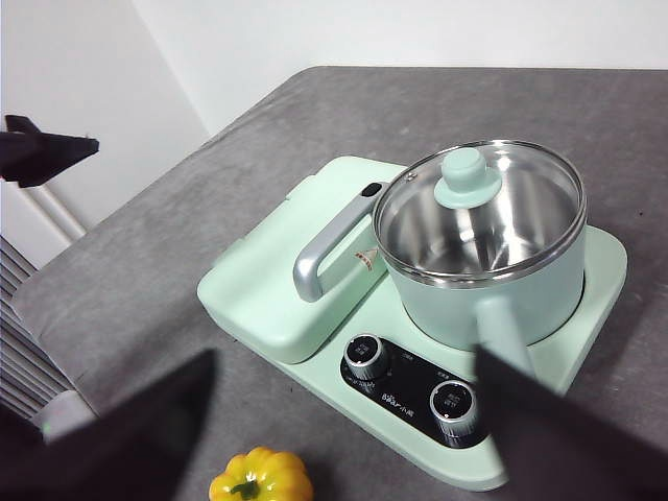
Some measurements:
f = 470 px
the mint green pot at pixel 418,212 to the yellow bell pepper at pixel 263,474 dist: 24 cm
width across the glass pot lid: 10 cm
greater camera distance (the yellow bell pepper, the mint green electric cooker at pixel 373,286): the mint green electric cooker
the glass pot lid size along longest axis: 15 cm
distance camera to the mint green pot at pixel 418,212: 39 cm
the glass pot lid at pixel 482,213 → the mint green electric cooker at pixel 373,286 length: 15 cm
